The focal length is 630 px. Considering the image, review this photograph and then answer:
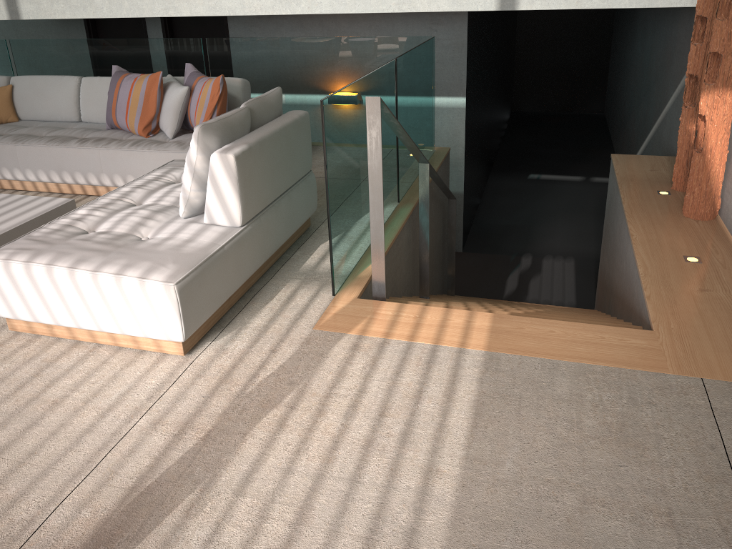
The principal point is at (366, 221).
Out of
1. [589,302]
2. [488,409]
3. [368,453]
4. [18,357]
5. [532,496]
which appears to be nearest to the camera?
[532,496]

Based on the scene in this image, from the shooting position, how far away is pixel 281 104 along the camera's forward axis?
368 cm

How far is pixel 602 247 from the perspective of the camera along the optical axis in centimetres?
553

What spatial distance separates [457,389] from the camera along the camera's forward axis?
2420 mm

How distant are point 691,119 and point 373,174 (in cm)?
248

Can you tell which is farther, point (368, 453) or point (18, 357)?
point (18, 357)

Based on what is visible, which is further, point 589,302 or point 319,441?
point 589,302

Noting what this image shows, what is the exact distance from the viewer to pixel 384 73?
376cm

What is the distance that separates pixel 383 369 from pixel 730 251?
218 cm

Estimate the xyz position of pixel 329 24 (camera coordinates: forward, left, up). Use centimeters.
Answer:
(664, 39, 207)

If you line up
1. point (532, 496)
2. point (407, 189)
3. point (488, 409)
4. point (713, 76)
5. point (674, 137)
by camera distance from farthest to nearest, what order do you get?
point (674, 137), point (407, 189), point (713, 76), point (488, 409), point (532, 496)

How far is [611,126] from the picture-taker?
1166cm

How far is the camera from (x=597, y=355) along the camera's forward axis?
259 centimetres

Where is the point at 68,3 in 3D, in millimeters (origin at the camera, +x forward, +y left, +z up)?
(5517, 2594, 1906)

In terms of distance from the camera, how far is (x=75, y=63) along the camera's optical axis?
6324 mm

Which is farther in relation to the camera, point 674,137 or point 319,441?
point 674,137

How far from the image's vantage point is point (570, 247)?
7.17m

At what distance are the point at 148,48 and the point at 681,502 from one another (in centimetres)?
571

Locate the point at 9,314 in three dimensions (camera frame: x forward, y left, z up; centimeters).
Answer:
(282, 159, -41)

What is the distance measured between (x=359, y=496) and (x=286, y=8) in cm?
401

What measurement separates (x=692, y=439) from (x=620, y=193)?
258 cm

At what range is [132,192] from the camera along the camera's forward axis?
350cm

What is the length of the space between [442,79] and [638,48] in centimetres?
365
